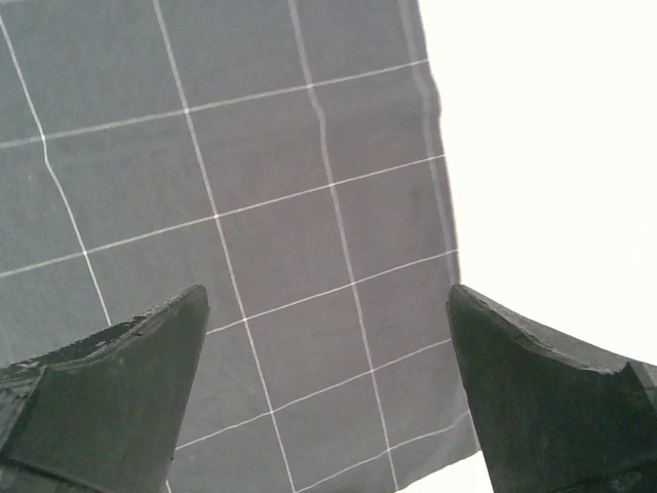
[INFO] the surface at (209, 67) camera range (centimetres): 30
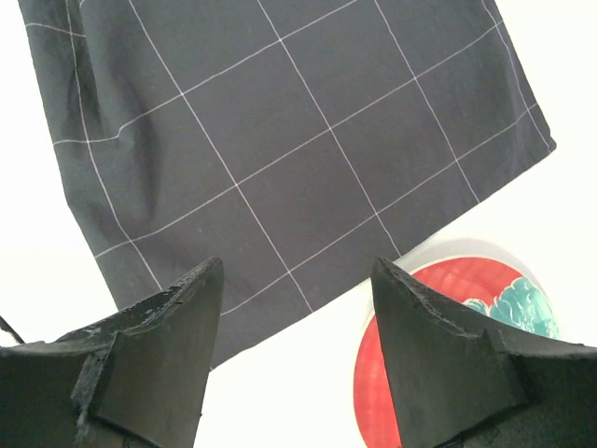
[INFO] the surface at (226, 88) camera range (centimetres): 30
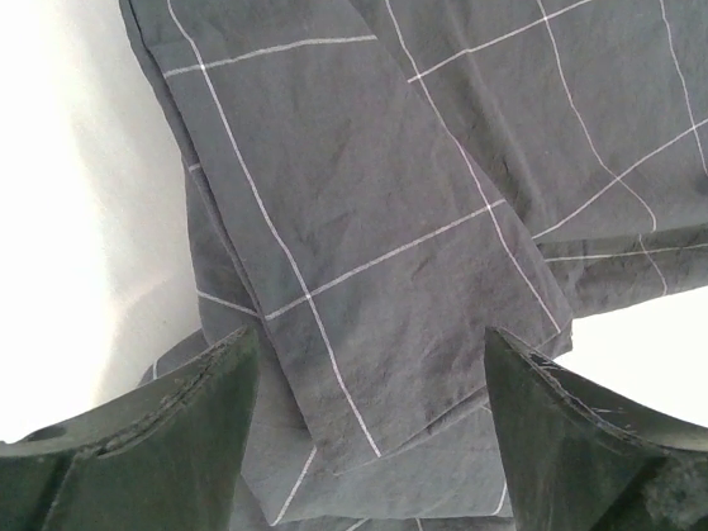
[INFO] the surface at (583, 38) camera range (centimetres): 27
